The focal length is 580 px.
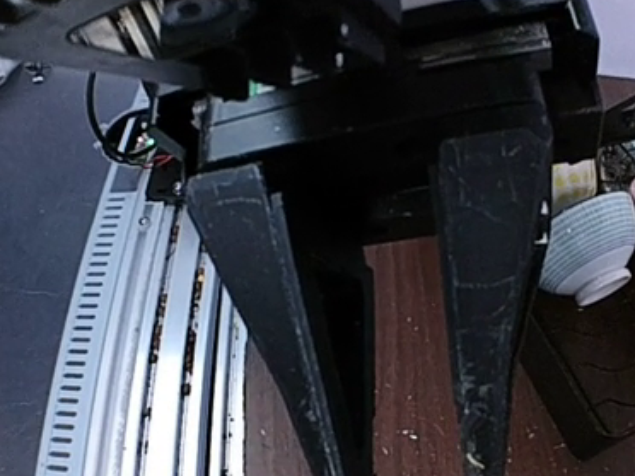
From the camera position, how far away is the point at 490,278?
3.95 inches

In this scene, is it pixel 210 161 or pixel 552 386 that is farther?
pixel 552 386

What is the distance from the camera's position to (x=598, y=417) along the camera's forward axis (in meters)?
0.39

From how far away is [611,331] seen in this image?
44.0 cm

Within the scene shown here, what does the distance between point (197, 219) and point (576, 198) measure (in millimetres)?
388

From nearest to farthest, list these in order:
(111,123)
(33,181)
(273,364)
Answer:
(273,364)
(33,181)
(111,123)

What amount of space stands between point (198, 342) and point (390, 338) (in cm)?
15.3

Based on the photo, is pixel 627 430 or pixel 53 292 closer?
pixel 627 430

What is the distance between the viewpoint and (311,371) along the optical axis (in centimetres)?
11.3

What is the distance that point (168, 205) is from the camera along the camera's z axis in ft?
1.79

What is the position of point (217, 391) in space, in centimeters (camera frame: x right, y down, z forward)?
(-7.8, 11.6, 42.9)

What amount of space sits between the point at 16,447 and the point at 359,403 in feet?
1.23

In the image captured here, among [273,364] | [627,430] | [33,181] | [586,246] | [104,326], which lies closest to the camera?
[273,364]

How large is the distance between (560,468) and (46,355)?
0.42m

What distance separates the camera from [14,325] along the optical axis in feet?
1.51

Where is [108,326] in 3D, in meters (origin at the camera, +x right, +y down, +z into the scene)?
(-0.175, 0.073, 0.461)

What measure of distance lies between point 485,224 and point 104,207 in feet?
1.65

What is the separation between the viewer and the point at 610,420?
0.39 meters

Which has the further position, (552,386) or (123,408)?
(123,408)

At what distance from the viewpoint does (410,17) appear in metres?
0.11

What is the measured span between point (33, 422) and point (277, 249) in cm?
39.0

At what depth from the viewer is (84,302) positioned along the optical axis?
0.47m

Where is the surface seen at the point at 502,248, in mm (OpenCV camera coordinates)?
(33, 2, 99)
